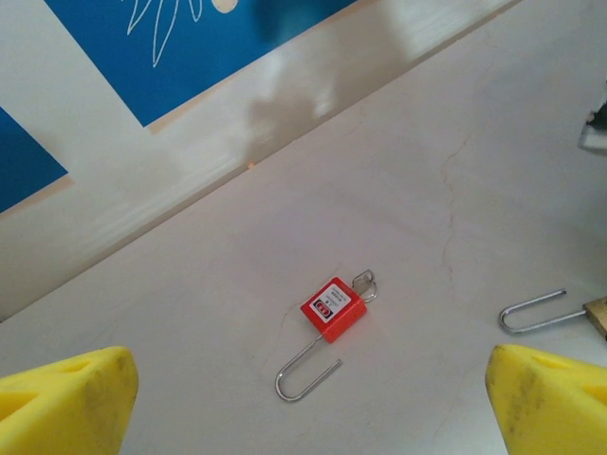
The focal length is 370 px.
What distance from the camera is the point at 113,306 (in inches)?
19.04

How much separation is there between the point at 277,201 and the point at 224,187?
0.123m

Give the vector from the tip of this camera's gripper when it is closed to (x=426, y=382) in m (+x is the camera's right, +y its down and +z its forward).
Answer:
(0.087, 0.078, 0.176)

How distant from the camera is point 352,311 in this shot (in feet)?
1.044

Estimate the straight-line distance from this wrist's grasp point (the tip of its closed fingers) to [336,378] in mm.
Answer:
224

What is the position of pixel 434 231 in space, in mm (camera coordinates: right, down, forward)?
(127, 5, 361)

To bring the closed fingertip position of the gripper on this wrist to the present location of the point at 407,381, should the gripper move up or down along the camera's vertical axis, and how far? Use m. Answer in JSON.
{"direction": "down", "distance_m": 0.080}

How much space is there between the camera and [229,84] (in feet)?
1.775

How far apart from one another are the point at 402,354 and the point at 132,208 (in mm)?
467

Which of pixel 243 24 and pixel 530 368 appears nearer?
pixel 530 368

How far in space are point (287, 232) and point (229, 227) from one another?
3.92 inches

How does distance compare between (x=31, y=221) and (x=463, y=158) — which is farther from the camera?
(x=31, y=221)

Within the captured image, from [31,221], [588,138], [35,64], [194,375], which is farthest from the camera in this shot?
[31,221]

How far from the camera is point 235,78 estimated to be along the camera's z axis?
1.769 ft

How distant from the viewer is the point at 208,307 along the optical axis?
1.355 ft

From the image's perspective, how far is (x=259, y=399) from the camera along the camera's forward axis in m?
0.312

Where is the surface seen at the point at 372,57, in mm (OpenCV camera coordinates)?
(110, -273, 598)

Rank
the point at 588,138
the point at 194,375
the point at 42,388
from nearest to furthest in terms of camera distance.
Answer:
the point at 42,388
the point at 588,138
the point at 194,375

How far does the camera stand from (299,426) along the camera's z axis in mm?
284

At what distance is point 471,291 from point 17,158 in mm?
569

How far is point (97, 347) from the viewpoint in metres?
0.440

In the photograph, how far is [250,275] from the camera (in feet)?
1.382

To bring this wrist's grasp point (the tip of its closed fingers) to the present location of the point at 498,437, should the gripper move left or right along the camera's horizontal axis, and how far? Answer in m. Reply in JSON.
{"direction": "right", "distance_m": 0.120}

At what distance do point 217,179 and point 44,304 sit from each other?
12.65 inches

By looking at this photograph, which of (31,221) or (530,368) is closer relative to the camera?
(530,368)

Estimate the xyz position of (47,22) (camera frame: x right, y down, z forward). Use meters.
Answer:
(-0.299, -0.239, 0.432)

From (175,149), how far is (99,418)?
526mm
